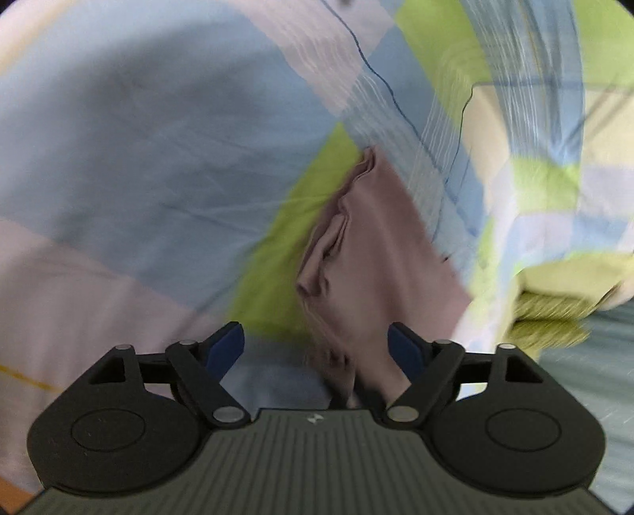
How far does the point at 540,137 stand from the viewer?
14.79 inches

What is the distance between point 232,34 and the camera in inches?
4.17

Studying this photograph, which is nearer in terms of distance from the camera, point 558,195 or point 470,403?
point 470,403

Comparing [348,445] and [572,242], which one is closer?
[348,445]

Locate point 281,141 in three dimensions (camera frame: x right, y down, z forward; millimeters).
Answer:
(-19, -62, 145)

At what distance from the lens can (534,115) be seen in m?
0.35

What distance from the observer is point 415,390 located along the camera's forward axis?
0.232 ft

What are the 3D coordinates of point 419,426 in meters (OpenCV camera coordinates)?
(0.023, 0.038, 0.058)

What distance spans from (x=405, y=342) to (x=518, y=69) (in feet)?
1.43

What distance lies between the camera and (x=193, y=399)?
0.07 metres

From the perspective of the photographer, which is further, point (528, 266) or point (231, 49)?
point (528, 266)

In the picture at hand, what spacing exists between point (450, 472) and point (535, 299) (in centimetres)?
115.1

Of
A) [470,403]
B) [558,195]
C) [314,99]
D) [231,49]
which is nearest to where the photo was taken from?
[470,403]

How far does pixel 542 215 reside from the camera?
0.52 metres

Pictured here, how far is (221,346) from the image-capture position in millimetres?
104

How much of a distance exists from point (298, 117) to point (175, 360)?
0.13 m

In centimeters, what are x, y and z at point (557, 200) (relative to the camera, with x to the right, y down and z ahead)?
(51.4, -12.9, 47.5)

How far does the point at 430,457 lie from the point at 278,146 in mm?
145

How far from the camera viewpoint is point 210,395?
2.68 inches

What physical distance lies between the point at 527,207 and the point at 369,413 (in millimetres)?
650

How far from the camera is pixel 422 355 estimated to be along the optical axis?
99 millimetres

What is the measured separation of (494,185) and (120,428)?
0.47m

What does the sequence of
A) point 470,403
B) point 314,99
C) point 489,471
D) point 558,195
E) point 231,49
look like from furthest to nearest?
1. point 558,195
2. point 314,99
3. point 231,49
4. point 470,403
5. point 489,471
